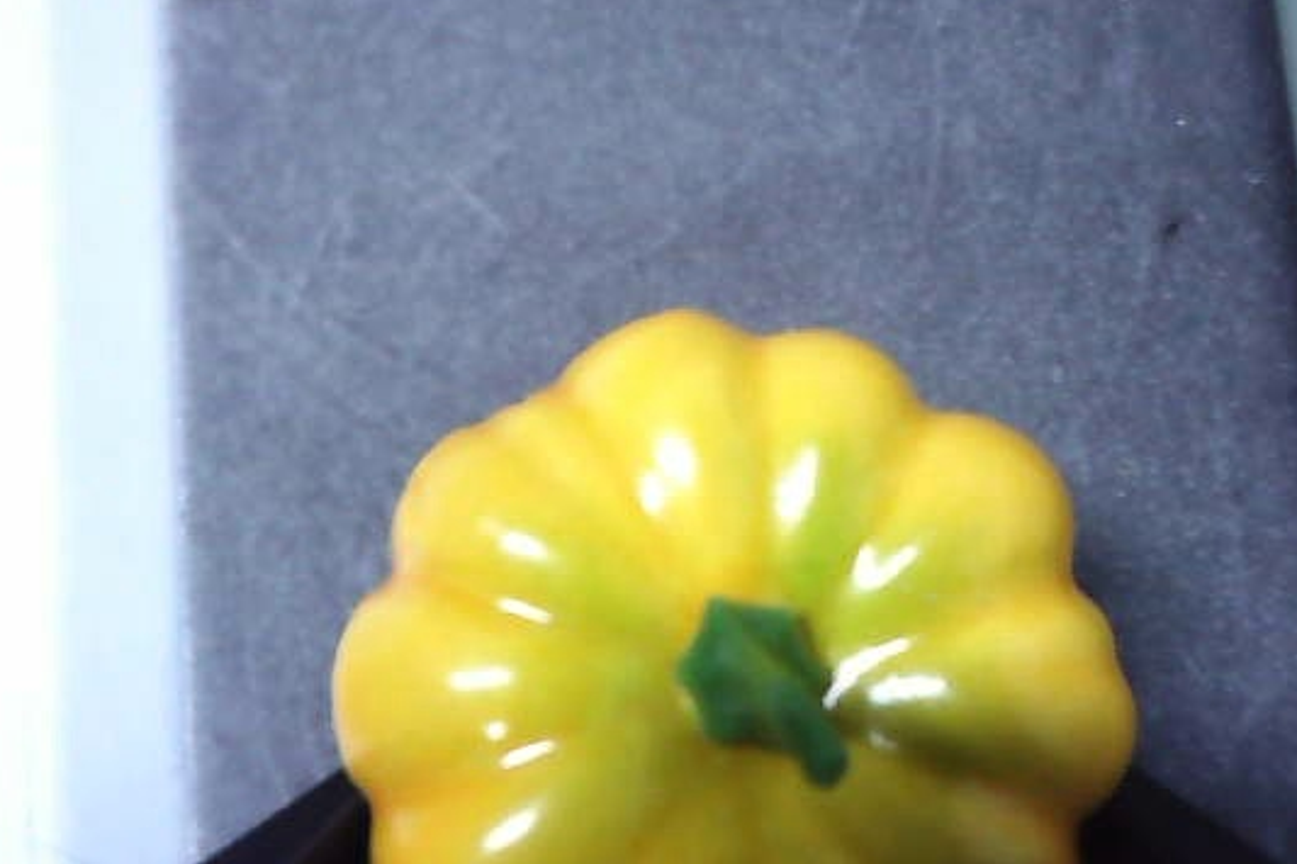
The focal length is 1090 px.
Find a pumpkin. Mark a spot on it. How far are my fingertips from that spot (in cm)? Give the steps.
Where the fingertips would meet: pixel (731, 775), depth ≈ 12.3 cm
Pumpkin: pixel (728, 711), depth ≈ 9.1 cm
Ahead = object depth - fingertip depth = 9.1 - 12.3 = -3.2 cm
Right of the fingertips ≈ 0.0 cm
Down from the fingertips ≈ -1.3 cm
Distance = sqrt(ahead^2 + right^2 + down^2) = sqrt((-3.2)^2 + 0.0^2 + (-1.3)^2) = 3.5 cm
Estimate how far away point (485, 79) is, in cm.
15.9
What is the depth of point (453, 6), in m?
0.160
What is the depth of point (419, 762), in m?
0.092
